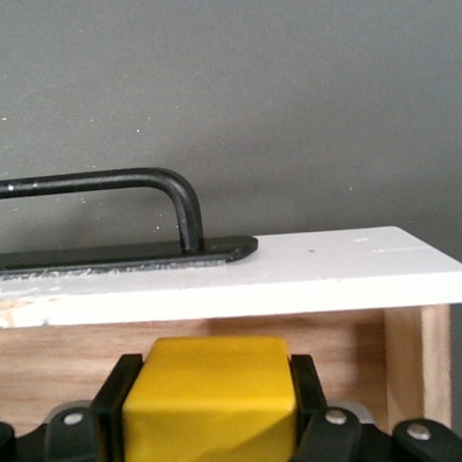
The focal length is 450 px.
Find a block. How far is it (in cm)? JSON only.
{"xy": [208, 412], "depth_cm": 11.8}
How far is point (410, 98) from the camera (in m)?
0.29
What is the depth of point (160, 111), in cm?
30.2
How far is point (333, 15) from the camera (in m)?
0.29
